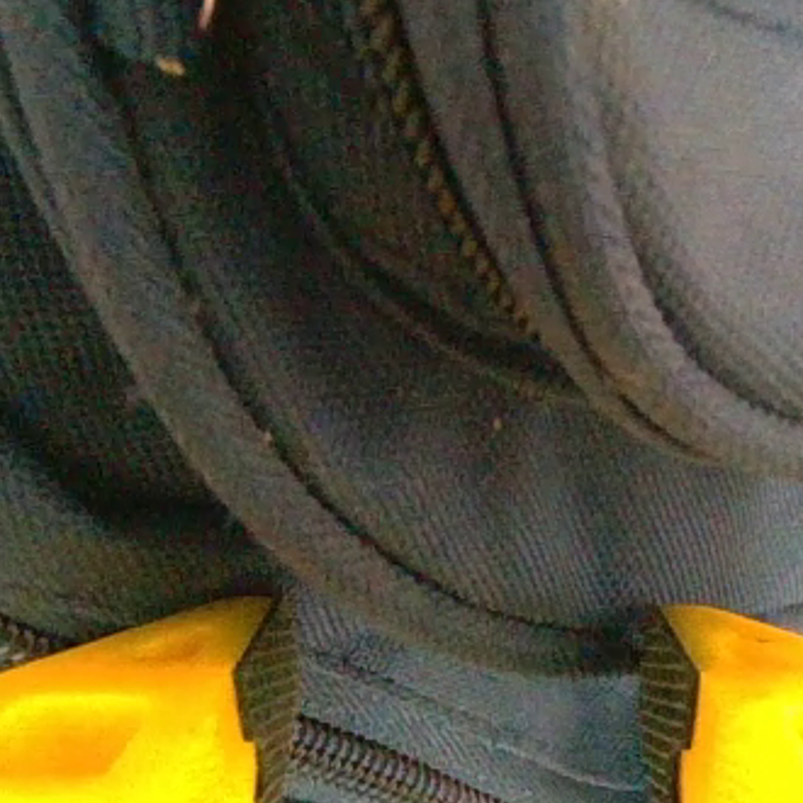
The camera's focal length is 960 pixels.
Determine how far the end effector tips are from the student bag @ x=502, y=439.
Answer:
2.3 centimeters
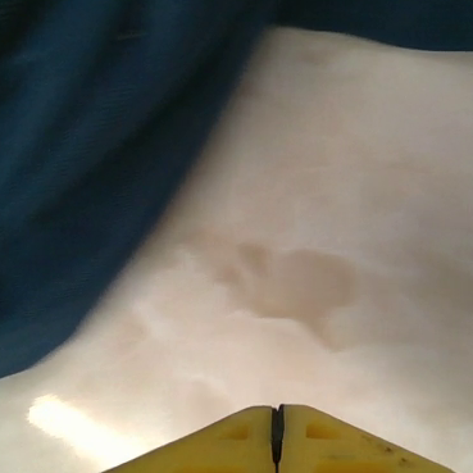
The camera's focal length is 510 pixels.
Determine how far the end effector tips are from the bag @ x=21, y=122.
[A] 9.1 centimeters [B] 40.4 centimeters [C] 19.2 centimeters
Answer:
A
